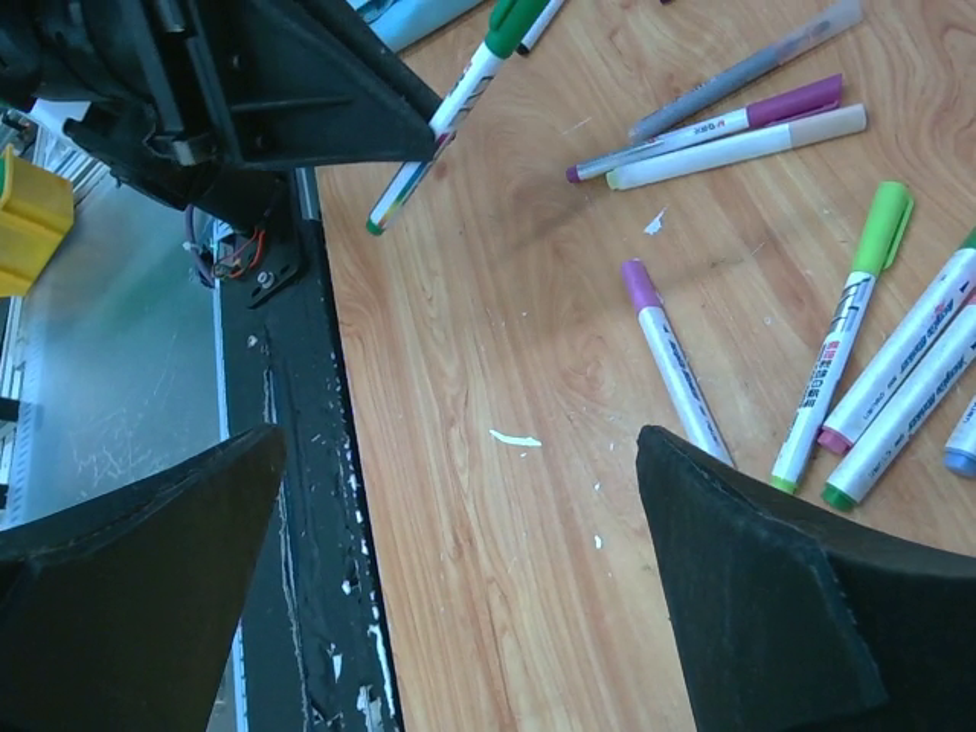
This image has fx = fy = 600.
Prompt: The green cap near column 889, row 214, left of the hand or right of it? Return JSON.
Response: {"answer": "right"}

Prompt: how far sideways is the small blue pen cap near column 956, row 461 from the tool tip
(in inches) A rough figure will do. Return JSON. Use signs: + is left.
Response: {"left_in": -7}

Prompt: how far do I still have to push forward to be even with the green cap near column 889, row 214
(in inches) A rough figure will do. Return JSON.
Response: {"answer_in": 5}

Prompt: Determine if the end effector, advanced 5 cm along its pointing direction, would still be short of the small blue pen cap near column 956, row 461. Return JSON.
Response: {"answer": false}

